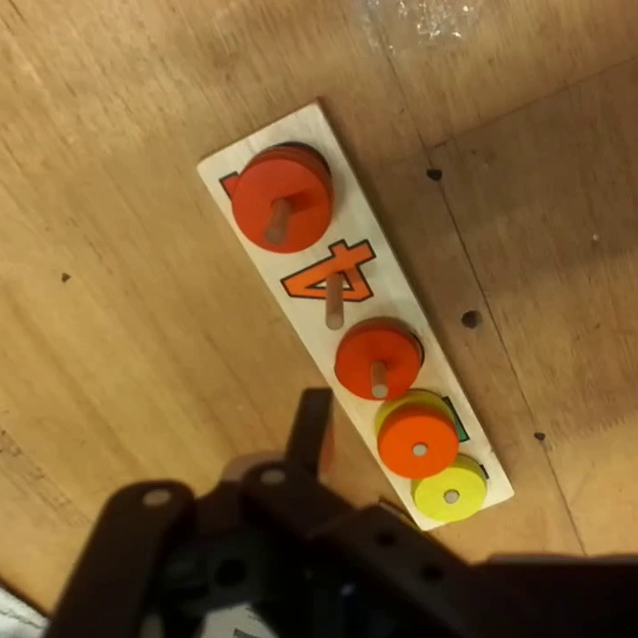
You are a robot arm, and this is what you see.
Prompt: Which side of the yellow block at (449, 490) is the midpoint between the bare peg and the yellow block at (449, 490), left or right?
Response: Left.

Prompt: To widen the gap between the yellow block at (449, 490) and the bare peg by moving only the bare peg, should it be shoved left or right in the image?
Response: Left.

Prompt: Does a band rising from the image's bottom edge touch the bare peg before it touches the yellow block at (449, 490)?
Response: No.

